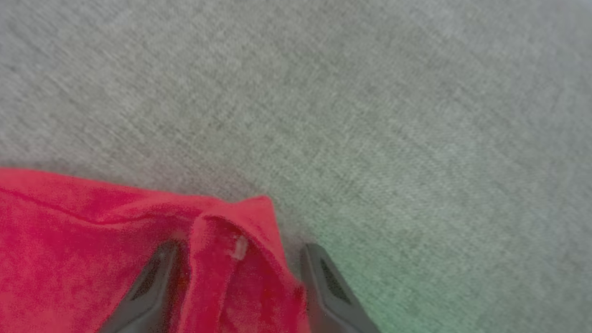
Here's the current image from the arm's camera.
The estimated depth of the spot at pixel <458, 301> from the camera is 12 cm.
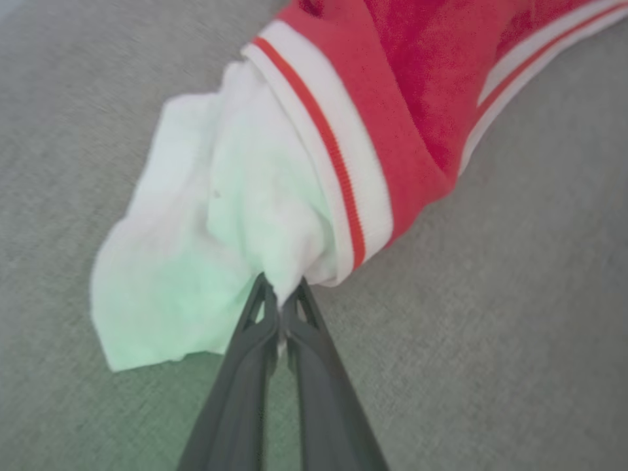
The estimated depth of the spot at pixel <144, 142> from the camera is 14 cm.
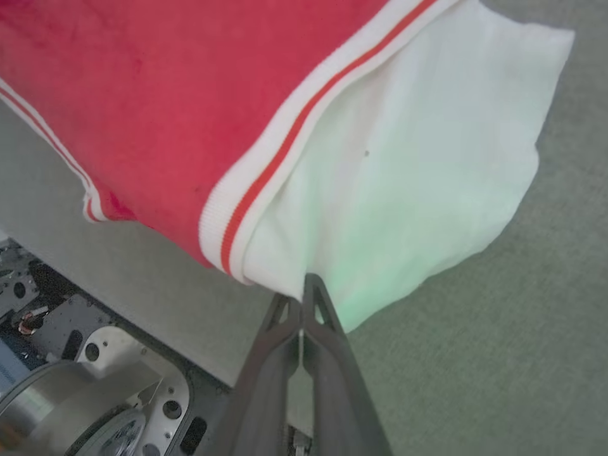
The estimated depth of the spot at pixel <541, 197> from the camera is 13 cm.
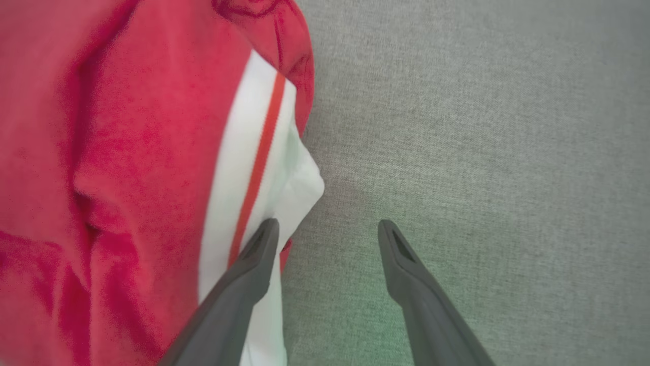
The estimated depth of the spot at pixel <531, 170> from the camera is 14 cm.
